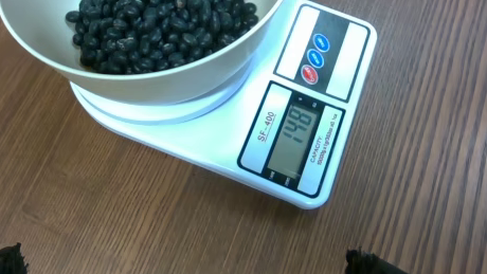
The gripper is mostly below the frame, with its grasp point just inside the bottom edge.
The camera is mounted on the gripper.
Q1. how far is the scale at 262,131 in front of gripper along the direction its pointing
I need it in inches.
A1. The scale at 262,131 is 5.5 in ahead.

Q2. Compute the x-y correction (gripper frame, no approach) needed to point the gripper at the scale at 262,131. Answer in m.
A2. The gripper should go 0.046 m to the right and 0.020 m down.

